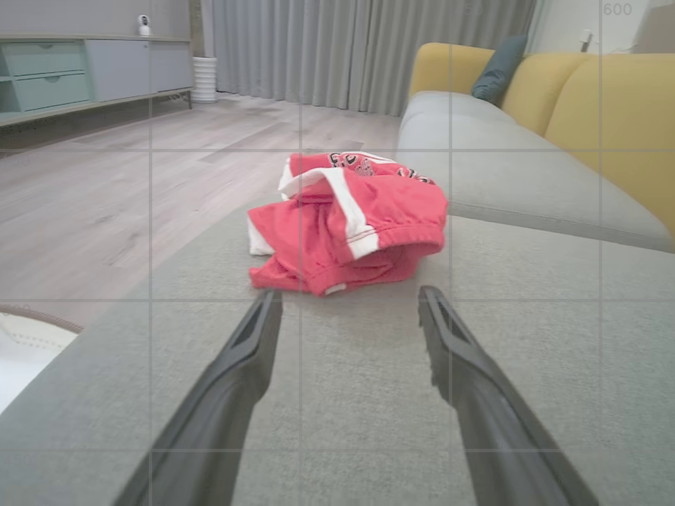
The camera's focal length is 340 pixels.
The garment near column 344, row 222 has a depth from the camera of 0.26 metres.
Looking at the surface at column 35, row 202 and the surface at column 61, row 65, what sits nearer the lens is the surface at column 35, row 202.
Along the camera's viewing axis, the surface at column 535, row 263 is 0.37 metres out.
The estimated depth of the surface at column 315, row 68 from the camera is 3.62 metres.
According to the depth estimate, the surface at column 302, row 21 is 3.44 metres from the camera.
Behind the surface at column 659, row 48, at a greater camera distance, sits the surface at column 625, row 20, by 0.27 metres.
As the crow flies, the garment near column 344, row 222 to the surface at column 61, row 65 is 2.30 metres.
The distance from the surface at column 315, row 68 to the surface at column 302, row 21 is 0.43 metres.
